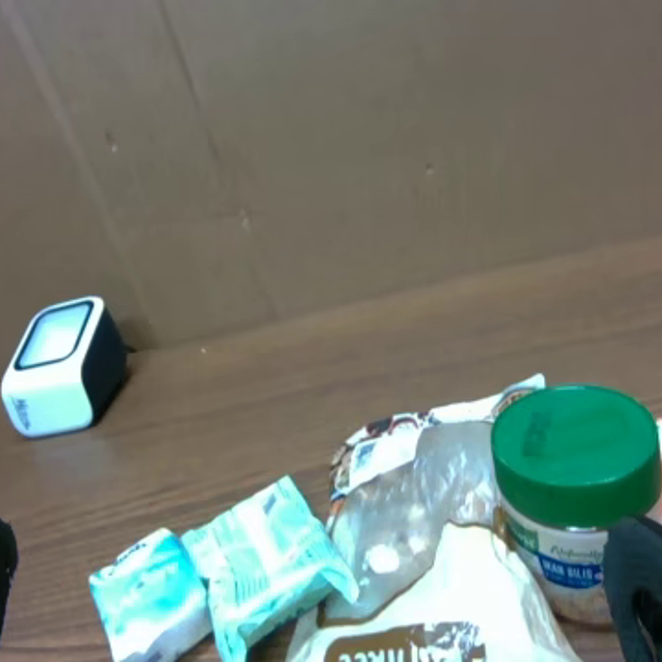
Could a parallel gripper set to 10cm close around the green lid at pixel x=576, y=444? Yep
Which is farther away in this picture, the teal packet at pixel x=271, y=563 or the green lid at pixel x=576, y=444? The teal packet
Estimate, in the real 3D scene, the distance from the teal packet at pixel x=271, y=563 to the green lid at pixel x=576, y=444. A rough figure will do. About 16cm
